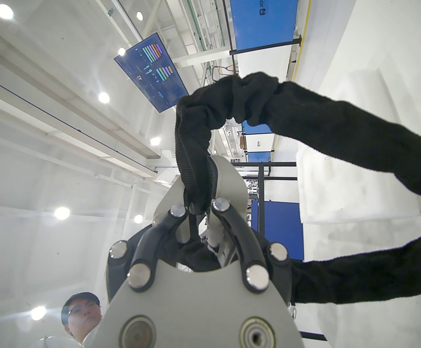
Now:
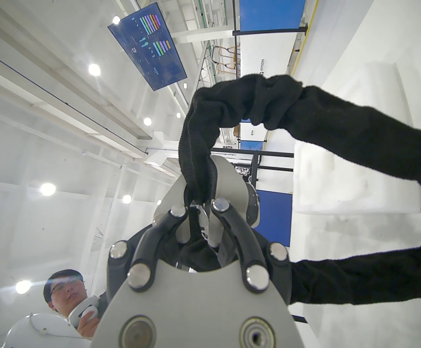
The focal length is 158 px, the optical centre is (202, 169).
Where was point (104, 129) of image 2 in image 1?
[114, 152]
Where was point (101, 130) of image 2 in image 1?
[112, 153]
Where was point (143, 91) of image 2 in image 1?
[150, 113]
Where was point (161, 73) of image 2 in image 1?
[165, 96]
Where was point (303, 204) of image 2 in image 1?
[310, 213]
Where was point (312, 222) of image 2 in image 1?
[322, 231]
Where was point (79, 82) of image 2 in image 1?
[90, 110]
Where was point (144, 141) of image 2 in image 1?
[153, 160]
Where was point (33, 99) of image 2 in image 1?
[48, 129]
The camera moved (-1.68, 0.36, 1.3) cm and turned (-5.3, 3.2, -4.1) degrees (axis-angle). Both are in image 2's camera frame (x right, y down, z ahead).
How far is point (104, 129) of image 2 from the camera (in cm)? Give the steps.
Match in image 1: (114, 152)
Lens distortion: small
Corrected for the turn = (114, 152) rotated by (5.3, -3.2, 4.1) degrees = (103, 129)
Shift in x = 103 - 104 = -1 px, too small to triangulate
Estimated depth ≈ 359.9 cm
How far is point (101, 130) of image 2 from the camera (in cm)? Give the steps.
Match in image 1: (112, 153)
Lens distortion: small
Corrected for the turn = (112, 153) rotated by (5.3, -3.2, 4.1) degrees = (100, 130)
Shift in x = 100 - 101 = -1 px, too small to triangulate
Estimated depth ≈ 355.0 cm
